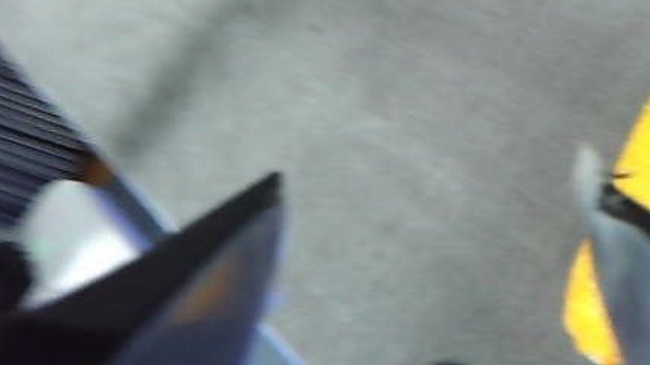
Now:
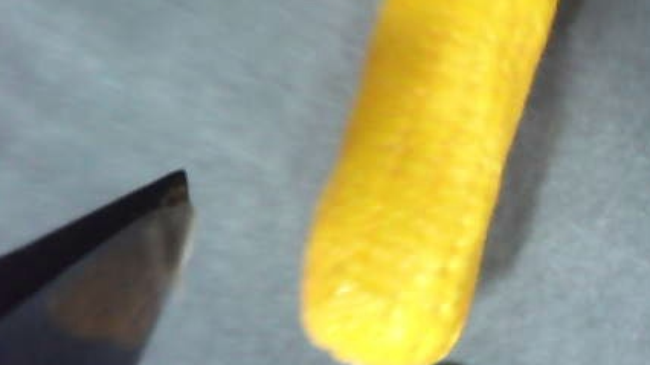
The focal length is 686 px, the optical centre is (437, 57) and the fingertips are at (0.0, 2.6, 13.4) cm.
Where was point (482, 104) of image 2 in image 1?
out of view
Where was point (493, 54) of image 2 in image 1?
out of view
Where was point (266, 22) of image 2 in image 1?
[556, 168]
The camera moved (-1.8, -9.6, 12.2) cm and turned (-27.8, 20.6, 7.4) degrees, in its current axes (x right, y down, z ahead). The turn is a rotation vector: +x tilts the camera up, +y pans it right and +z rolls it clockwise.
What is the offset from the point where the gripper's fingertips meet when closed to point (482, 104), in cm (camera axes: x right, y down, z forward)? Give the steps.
Match in image 1: out of view, so can't triangulate
Estimated depth ≈ 14.8 cm
Right of the camera = (x − centre x) × depth ÷ focal length = (482 − 437) × 14.8 ÷ 686 = 1.0 cm
Down from the camera = (y − centre y) × depth ÷ focal length = (104 − 57) × 14.8 ÷ 686 = 1.0 cm
From the fingertips = (right, down, depth) − fingertips = (1.0, 1.0, 14.8) − (0.0, 2.6, 13.4) = (1.0, -1.6, 1.4) cm
Between the fingers? no
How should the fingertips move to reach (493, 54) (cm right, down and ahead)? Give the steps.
Match in image 1: out of view, so can't triangulate
Estimated depth ≈ 14.8 cm
Right of the camera = (x − centre x) × depth ÷ focal length = (493 − 437) × 14.8 ÷ 686 = 1.2 cm
Down from the camera = (y − centre y) × depth ÷ focal length = (54 − 57) × 14.8 ÷ 686 = -0.1 cm
From the fingertips = (right, down, depth) − fingertips = (1.2, -0.1, 14.8) − (0.0, 2.6, 13.4) = (1.2, -2.7, 1.4) cm
Between the fingers? no
